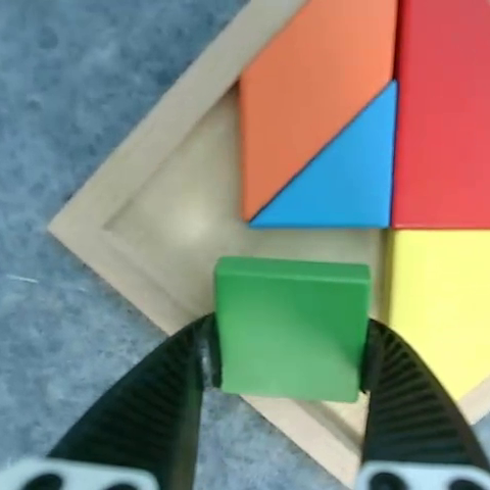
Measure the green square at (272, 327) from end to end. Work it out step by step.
Real span: about 3.6 cm
Opposite edges: (217, 324), (366, 334)
Apparent span = sqrt((366 - 217)^2 + (334 - 324)^2) = 149 px
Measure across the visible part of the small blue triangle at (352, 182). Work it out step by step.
Real span: about 2.4 cm
Opposite edges: (321, 151), (389, 220)
Apparent span = sqrt((389 - 321)^2 + (220 - 151)^2) = 97 px
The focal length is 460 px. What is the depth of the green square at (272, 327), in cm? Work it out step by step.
Distance = focal length * real span / apparent span = 460 * 3.6 / 149 = 11.1 cm
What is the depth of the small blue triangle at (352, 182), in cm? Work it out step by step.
Distance = focal length * real span / apparent span = 460 * 2.4 / 97 = 11.4 cm
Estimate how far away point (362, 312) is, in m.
0.106
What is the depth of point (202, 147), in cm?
11.6
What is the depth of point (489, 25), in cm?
10.2
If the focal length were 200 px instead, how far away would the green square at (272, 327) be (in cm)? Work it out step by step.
Distance = focal length * real span / apparent span = 200 * 3.6 / 149 = 4.8 cm
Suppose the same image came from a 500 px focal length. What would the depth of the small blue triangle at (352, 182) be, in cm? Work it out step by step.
Distance = focal length * real span / apparent span = 500 * 2.4 / 97 = 12.4 cm
